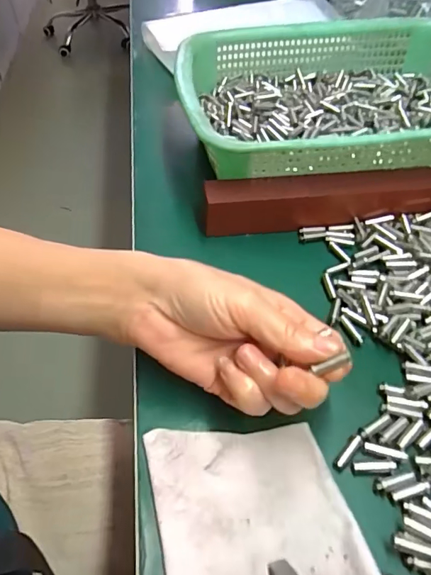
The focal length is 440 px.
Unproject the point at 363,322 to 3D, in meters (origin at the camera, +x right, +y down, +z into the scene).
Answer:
(0.093, 0.020, 0.307)

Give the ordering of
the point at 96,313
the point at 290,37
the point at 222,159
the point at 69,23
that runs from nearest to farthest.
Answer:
1. the point at 96,313
2. the point at 222,159
3. the point at 290,37
4. the point at 69,23

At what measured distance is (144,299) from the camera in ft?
0.79

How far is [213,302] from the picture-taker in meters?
0.23

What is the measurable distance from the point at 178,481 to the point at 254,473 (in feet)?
0.13

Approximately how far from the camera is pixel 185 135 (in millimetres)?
447

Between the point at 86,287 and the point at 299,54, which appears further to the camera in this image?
the point at 299,54

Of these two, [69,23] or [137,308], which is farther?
[69,23]

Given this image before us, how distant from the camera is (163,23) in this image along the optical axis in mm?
554

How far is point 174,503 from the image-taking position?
0.23m

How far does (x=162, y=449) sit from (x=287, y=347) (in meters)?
0.09

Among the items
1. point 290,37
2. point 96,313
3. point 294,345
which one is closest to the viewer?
point 294,345

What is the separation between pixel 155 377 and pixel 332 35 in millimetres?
404

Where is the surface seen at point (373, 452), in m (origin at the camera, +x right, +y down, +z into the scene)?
(0.080, 0.083, 0.258)

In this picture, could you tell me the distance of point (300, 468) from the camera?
249 millimetres

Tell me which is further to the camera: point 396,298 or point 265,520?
point 396,298

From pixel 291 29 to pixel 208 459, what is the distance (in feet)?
1.38

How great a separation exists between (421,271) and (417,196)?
71 millimetres

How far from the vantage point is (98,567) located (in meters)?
0.39

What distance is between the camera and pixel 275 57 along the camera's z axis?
0.46 meters

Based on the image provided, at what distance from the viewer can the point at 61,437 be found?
1.373 feet

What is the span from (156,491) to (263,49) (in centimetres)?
42.5

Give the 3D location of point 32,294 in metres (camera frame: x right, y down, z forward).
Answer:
(-0.117, 0.003, 0.268)
